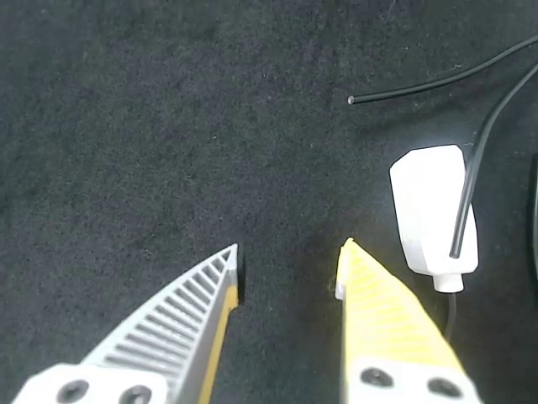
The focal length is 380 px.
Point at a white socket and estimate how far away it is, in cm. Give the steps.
Pixel: (430, 211)
Edges: (424, 148), (447, 292)
Size in the image = sqrt((447 - 424)**2 + (292 - 148)**2) = 146 px
Real size ~ 5.7 cm
Depth = focal length * real size / size in the image = 380 * 5.7 / 146 = 14.8 cm
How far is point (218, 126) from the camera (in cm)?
17.9
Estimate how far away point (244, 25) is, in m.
0.187
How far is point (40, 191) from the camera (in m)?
0.176
